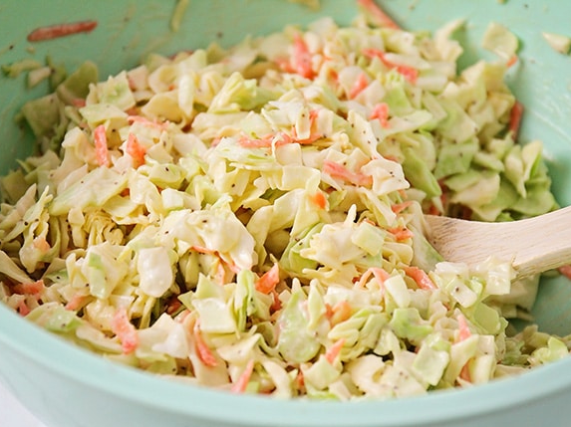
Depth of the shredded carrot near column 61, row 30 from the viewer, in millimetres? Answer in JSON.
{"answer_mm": 500}
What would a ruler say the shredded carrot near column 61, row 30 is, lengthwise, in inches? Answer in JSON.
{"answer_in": 1.1}
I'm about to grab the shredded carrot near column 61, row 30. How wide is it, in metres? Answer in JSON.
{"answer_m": 0.005}
